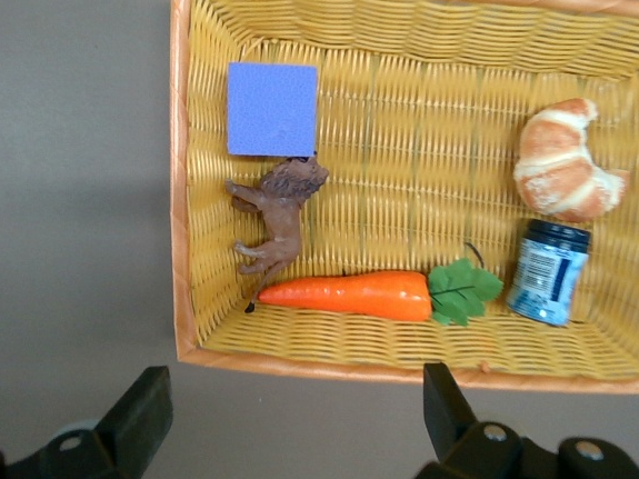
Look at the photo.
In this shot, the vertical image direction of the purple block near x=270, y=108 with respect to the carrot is up.
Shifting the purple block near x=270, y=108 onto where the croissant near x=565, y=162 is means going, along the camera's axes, 21.8cm right, 3.3cm down and 3.1cm forward.
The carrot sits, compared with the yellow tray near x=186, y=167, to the right in the photo.
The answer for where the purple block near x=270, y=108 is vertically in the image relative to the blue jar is up.
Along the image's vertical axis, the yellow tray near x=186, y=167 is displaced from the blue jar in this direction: up.
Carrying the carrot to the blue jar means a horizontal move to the right in the frame.
